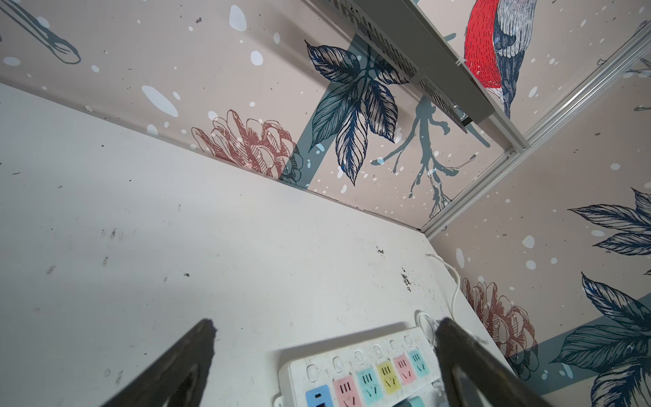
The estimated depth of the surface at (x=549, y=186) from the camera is 66.3 cm.
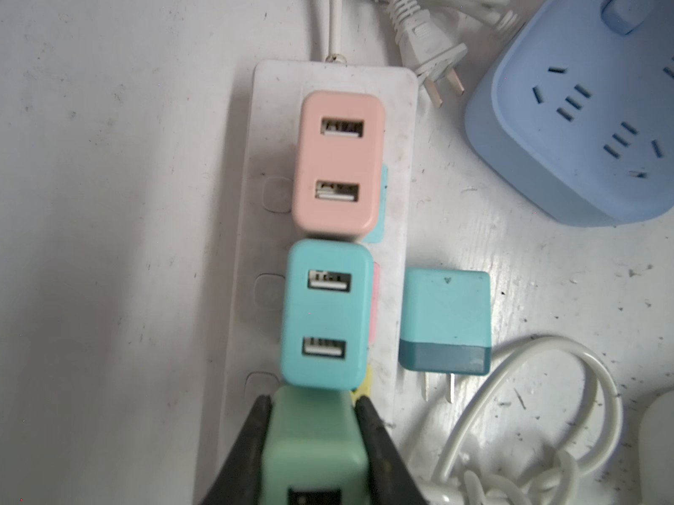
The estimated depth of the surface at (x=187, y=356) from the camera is 15.5 cm.
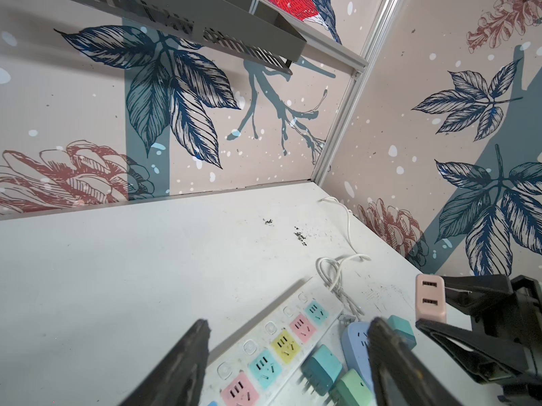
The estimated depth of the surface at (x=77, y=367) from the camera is 28.4 cm.
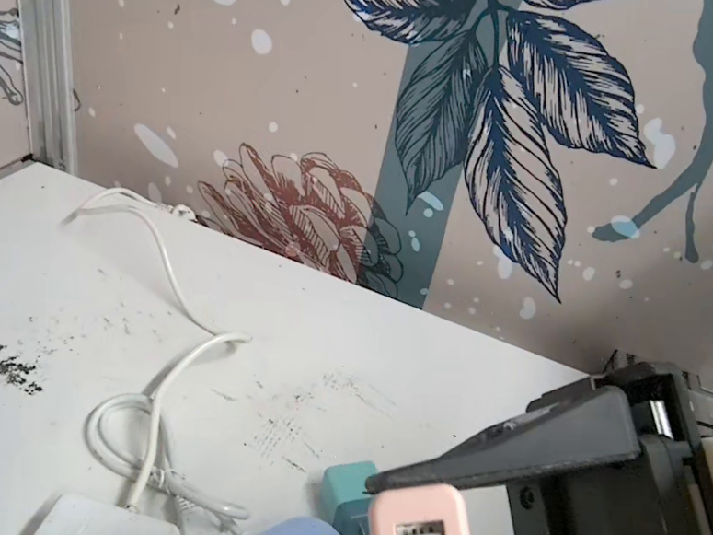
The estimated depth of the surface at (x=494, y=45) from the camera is 58.5 cm.
